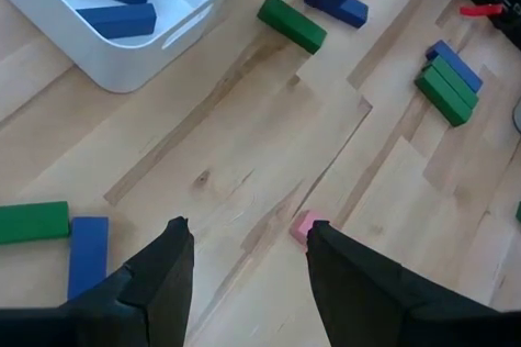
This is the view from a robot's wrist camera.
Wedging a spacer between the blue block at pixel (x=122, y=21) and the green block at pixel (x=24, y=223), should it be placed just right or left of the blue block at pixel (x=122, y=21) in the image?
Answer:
Left
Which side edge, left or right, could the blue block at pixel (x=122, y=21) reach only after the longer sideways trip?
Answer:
Right
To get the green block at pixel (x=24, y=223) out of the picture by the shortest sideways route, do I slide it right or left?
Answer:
Left
